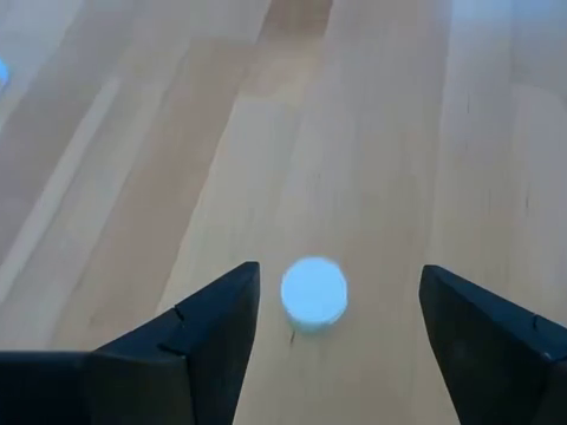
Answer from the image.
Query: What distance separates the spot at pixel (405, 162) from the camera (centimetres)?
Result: 24.3
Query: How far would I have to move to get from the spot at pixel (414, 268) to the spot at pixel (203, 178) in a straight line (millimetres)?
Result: 138
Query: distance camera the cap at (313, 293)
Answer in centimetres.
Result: 14.9
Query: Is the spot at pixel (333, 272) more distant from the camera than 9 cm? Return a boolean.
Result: True
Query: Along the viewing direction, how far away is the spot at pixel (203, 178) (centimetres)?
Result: 24.2
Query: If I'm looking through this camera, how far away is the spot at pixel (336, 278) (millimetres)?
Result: 151
